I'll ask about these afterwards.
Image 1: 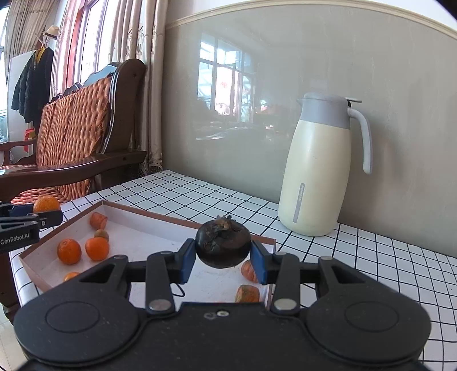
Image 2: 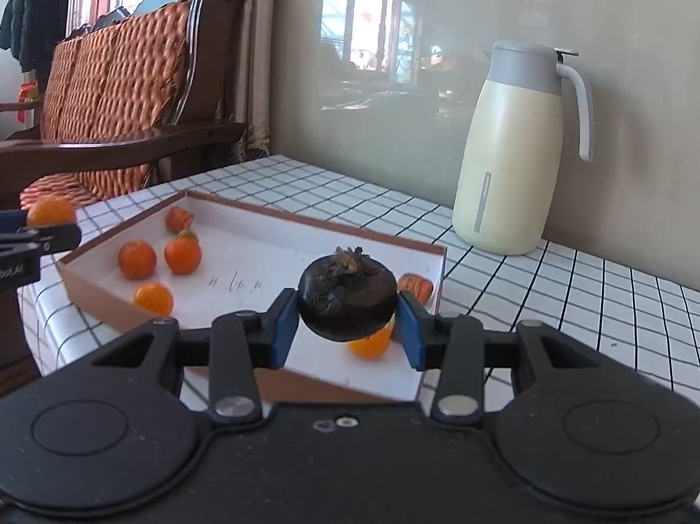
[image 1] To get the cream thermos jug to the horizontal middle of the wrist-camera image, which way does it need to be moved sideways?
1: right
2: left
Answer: 2
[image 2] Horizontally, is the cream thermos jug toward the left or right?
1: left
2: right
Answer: 2
